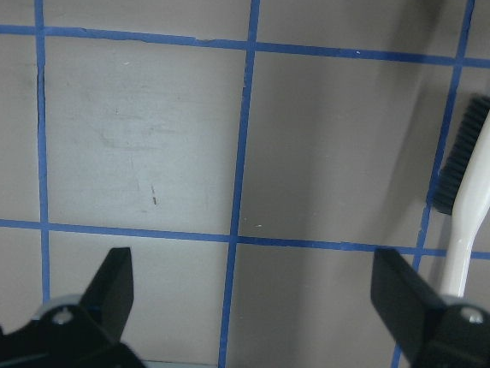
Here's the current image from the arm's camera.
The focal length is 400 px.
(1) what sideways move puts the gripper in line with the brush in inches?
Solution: right by 9.5
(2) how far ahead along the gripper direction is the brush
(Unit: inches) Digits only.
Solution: 10.9
